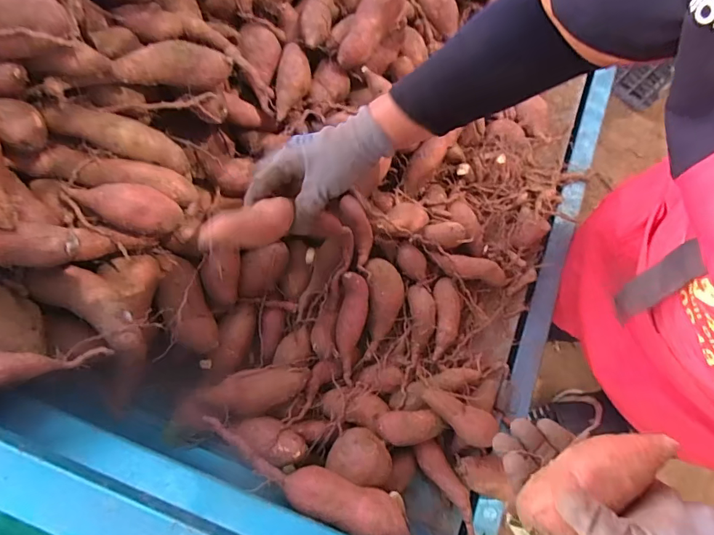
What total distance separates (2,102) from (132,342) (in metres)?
0.253

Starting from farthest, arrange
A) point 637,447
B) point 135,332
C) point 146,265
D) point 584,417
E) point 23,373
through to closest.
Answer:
point 584,417
point 146,265
point 135,332
point 23,373
point 637,447

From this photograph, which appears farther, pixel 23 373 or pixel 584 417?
pixel 584 417

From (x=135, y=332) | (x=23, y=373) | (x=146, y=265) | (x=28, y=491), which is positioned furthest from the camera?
(x=146, y=265)

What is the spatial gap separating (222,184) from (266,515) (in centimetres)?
40.1

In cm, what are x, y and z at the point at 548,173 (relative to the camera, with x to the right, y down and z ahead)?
(31.4, -15.4, 71.1)

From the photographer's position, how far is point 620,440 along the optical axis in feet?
1.104

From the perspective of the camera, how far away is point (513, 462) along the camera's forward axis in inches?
14.56

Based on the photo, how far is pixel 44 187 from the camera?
45.3 cm

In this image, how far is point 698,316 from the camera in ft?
1.075

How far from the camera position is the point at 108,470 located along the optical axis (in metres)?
0.400

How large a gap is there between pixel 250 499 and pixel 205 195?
1.276ft

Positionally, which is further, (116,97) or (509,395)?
(509,395)

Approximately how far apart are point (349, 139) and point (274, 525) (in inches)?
14.54

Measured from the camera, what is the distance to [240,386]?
1.731ft

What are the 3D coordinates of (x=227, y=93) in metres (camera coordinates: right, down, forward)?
(-0.181, -0.244, 0.607)

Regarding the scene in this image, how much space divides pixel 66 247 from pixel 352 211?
33.4cm

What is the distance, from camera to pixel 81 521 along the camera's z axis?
293 millimetres

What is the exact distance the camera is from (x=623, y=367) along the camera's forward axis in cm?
58.0

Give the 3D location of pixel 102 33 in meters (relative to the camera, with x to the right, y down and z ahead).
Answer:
(-0.270, -0.249, 0.461)

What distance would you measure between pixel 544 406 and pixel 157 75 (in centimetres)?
111.4

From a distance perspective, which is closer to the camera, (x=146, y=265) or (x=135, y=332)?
(x=135, y=332)

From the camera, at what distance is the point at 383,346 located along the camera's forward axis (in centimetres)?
60.2
